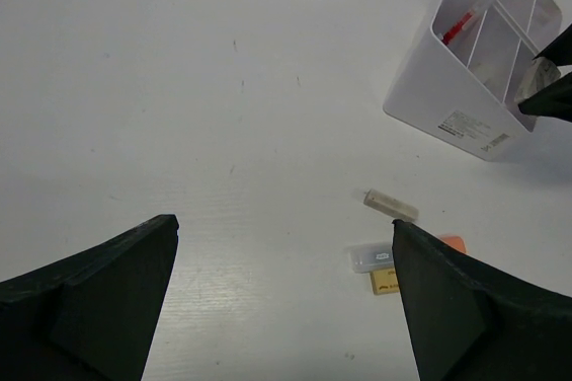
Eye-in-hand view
What's the horizontal offset of the beige eraser located at (378, 201) from the tool tip in this view (mm)? Format: JSON Positive means right. -> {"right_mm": 85}
How far away along the pointing direction is the beige eraser located at (378, 201) from the gripper fingertips (mm)? Format: JSON -> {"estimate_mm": 159}
